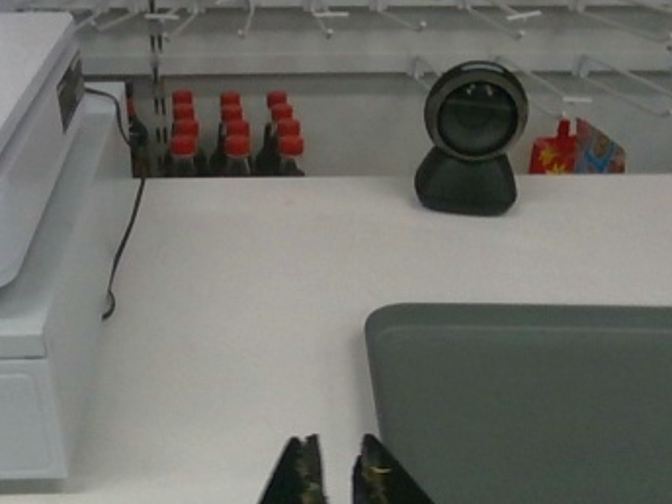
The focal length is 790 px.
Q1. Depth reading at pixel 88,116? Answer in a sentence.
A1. The picture puts pixel 88,116 at a depth of 633 millimeters.

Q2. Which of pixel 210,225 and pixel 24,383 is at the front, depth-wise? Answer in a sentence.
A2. Between pixel 24,383 and pixel 210,225, the nearer to the camera turns out to be pixel 24,383.

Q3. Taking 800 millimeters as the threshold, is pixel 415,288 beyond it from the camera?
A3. no

